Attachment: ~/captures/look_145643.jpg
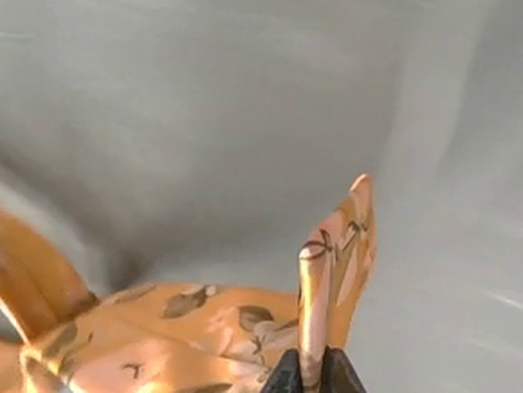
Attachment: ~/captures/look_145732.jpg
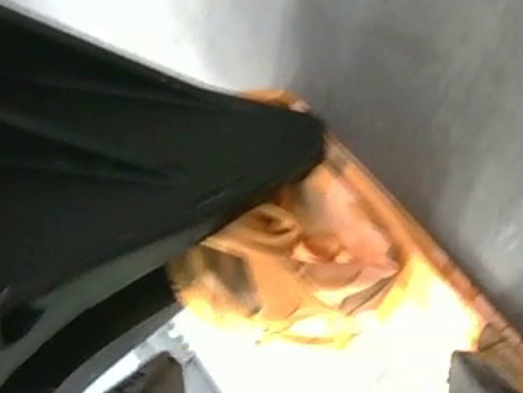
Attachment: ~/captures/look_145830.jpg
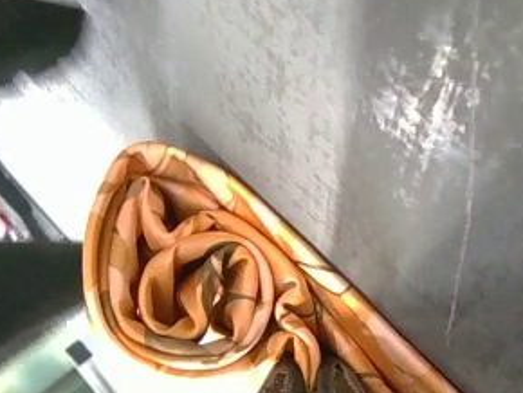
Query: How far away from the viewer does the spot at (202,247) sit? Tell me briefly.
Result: The depth is 138 millimeters.
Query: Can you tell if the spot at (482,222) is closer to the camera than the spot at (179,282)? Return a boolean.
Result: True
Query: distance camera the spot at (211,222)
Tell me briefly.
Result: Maybe 139 millimeters.
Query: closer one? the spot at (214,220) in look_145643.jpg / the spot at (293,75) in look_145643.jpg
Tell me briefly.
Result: That's the spot at (293,75) in look_145643.jpg.
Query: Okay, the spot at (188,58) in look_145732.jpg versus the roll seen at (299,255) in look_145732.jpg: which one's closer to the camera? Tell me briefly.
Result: That would be the roll seen at (299,255) in look_145732.jpg.
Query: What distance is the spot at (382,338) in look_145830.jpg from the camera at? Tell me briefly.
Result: Maybe 116 millimeters.
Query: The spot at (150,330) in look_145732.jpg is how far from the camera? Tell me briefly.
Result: 172 millimeters or so.
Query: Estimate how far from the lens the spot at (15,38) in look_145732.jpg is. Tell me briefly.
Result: I'd say 150 millimeters.
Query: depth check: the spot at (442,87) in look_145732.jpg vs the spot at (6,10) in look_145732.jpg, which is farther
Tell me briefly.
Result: The farther one is the spot at (6,10) in look_145732.jpg.
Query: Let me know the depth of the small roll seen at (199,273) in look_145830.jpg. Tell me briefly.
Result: 141 millimeters.
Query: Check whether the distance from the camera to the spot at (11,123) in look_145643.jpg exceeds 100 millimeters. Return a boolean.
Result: True
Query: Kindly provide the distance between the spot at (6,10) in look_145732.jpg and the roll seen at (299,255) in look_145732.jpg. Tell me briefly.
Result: Just about 76 millimeters.
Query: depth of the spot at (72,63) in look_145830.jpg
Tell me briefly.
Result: About 175 millimeters from the camera.
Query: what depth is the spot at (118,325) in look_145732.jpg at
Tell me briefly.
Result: Roughly 162 millimeters.
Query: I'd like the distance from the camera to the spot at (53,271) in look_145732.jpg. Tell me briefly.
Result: Depth: 125 millimeters.
